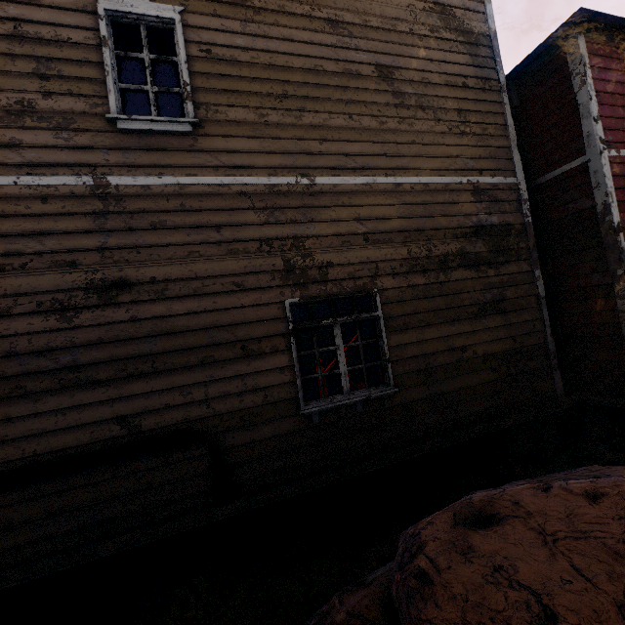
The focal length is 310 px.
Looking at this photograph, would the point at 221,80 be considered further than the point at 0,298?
Yes

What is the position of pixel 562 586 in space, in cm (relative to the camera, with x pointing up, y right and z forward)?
(-118, 108, 135)

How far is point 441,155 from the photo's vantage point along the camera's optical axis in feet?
17.1

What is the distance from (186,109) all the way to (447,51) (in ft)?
15.3

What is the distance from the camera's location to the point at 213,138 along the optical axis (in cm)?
412

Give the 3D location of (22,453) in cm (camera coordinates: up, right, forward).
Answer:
(-146, -300, 324)

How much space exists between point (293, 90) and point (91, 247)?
347 cm

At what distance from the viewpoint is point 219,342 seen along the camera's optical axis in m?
3.90

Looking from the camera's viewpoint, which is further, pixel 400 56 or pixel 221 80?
pixel 400 56

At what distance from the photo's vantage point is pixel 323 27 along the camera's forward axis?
475 cm

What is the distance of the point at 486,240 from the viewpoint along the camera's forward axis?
5332 millimetres

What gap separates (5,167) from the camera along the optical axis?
342 cm

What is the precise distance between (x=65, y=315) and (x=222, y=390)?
6.24 feet

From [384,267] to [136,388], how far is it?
12.0ft

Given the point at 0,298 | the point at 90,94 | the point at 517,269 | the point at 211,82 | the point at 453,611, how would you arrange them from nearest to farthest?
the point at 453,611 → the point at 0,298 → the point at 90,94 → the point at 211,82 → the point at 517,269

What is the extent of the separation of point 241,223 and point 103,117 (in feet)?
6.54

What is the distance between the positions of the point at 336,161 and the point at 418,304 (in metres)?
2.47

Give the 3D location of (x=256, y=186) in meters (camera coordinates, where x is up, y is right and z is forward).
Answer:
(1.71, -0.76, 4.23)

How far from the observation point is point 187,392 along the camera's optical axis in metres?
3.76

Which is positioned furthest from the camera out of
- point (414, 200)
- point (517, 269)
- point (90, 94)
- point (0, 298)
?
point (517, 269)

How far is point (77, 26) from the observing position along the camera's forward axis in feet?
12.3

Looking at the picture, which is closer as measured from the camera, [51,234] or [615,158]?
[51,234]

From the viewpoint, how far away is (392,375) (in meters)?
4.54
